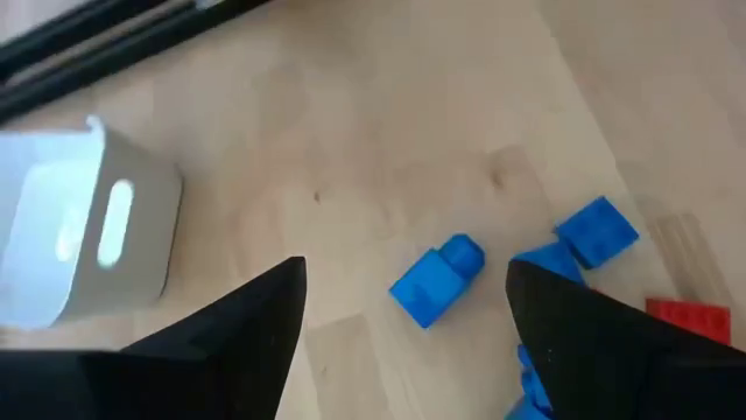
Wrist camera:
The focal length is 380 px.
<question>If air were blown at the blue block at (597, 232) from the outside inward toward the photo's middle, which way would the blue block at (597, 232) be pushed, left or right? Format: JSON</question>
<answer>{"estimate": "left"}</answer>
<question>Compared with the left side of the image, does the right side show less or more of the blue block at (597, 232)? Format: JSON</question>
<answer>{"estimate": "more"}</answer>
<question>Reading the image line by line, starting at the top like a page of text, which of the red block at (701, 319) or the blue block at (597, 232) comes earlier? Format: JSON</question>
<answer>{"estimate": "the blue block"}</answer>
